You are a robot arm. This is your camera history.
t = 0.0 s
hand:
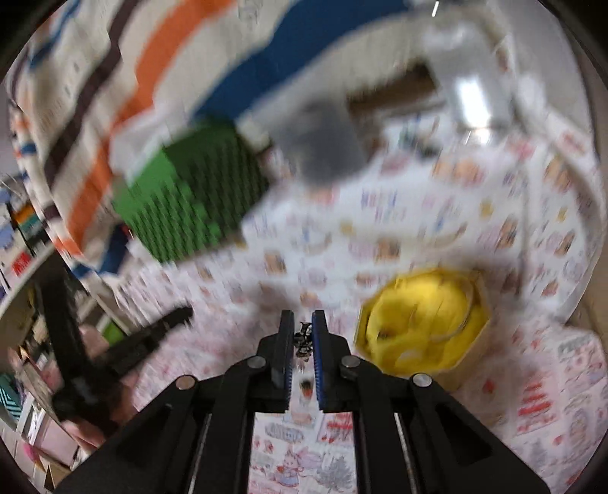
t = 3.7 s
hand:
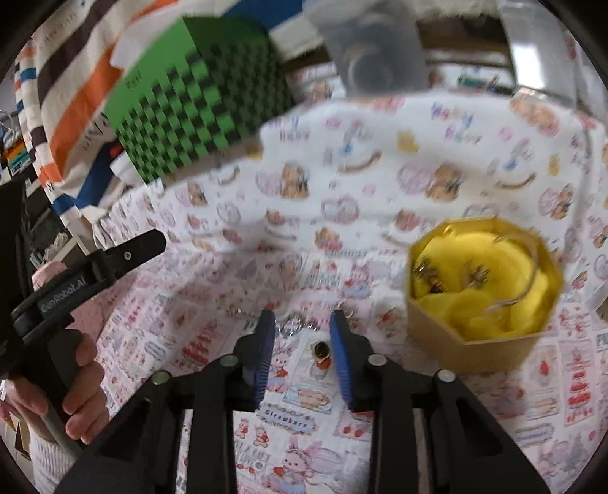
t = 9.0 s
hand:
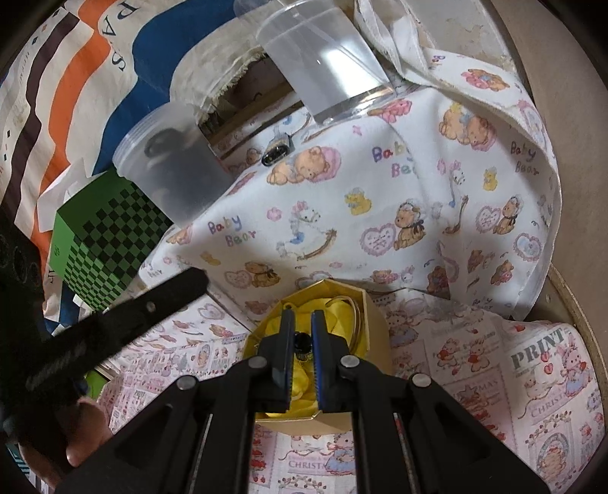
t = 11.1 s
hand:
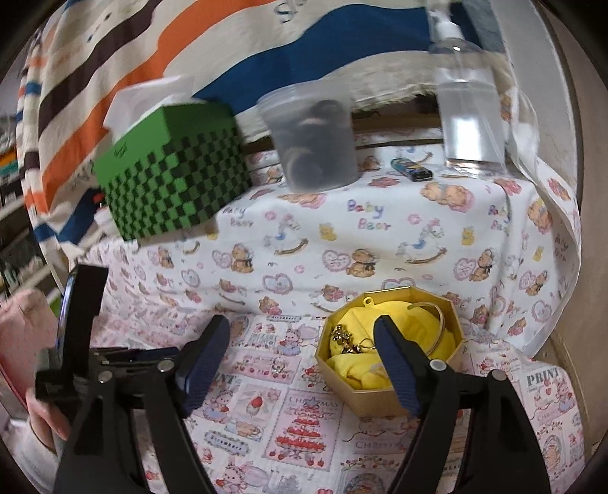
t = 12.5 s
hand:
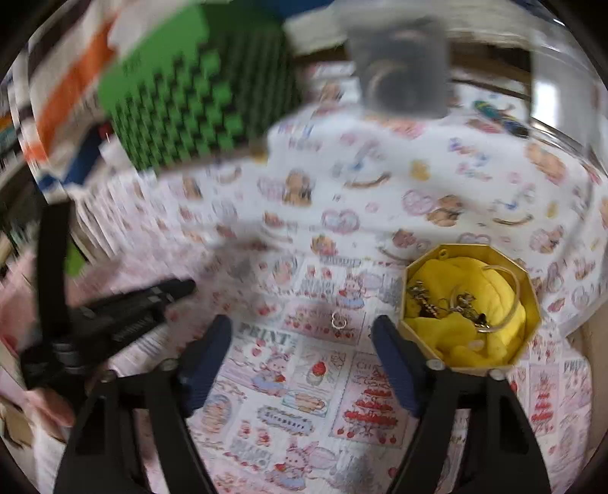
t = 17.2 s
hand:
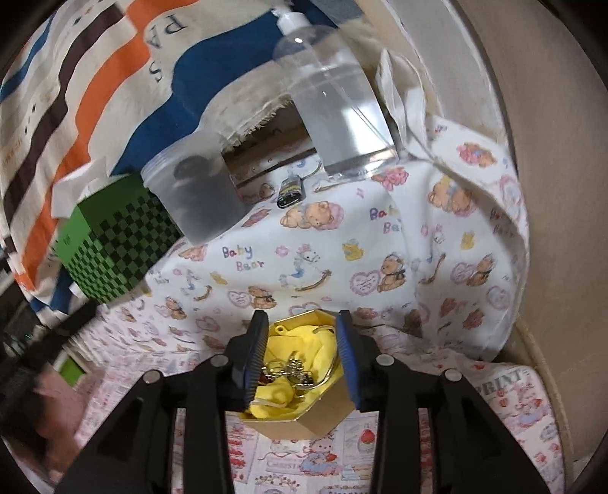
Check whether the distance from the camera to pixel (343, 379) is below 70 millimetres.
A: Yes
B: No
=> B: No
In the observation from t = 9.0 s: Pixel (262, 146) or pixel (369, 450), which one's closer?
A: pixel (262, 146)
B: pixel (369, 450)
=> B: pixel (369, 450)
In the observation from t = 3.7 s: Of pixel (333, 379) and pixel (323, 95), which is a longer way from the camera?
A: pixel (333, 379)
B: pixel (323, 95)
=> B: pixel (323, 95)
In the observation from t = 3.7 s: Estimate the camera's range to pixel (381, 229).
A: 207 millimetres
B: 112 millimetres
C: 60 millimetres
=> A: 207 millimetres
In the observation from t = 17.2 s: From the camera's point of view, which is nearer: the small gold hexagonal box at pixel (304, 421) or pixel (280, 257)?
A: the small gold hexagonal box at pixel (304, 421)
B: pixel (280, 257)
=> A: the small gold hexagonal box at pixel (304, 421)
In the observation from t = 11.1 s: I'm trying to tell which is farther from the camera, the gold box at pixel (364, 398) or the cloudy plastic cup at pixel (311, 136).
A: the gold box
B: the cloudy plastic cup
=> B: the cloudy plastic cup
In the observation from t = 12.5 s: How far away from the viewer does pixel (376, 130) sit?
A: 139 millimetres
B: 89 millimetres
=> A: 139 millimetres
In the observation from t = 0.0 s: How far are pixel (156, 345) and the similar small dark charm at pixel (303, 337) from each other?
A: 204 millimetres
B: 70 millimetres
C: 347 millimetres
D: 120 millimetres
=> D: 120 millimetres
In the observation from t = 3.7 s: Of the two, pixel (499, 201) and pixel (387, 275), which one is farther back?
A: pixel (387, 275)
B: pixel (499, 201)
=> A: pixel (387, 275)
